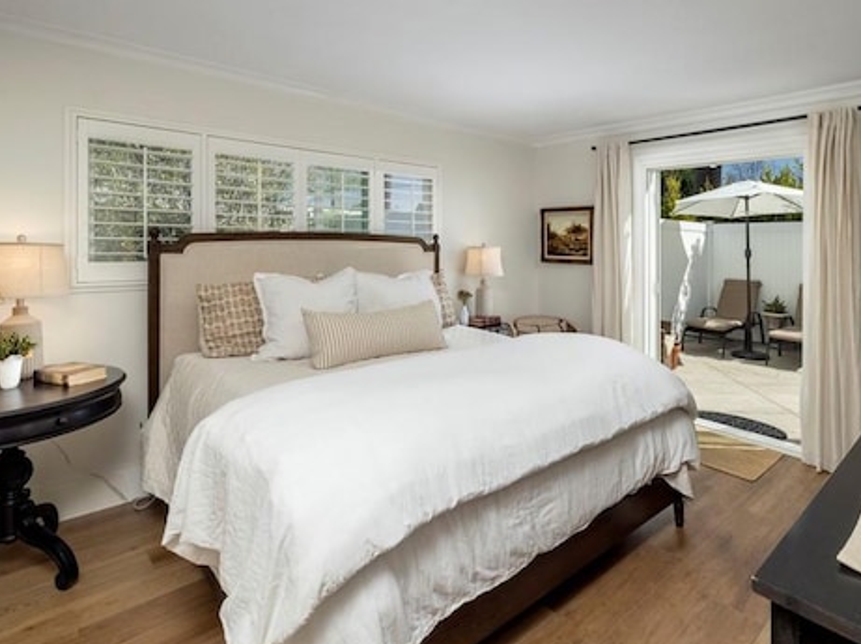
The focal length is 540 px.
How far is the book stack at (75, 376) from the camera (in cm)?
241.9
